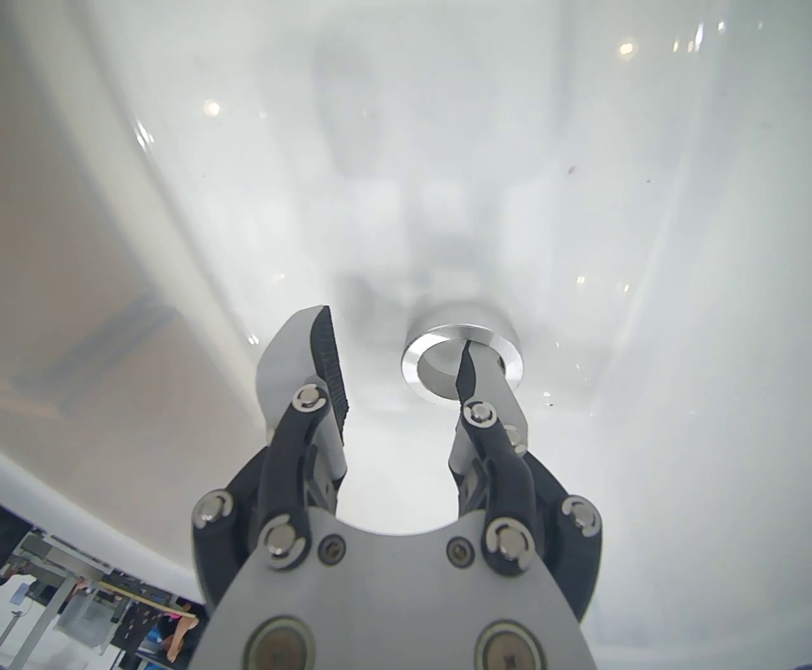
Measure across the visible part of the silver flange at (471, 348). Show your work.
Actual span ≈ 5.1 cm
Edges: (401, 370), (517, 335)
Span in pixels = √((517 - 401)² + (370 - 335)²) = 121 px
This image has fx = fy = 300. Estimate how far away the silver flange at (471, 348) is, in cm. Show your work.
Depth = focal length · actual span / span in pixels = 300 · 5.1 / 121 = 12.6 cm
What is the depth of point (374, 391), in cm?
16.6
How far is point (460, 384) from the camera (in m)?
0.112
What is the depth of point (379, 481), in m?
0.230
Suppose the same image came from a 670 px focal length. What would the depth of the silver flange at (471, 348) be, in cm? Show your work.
Depth = focal length · actual span / span in pixels = 670 · 5.1 / 121 = 28.2 cm
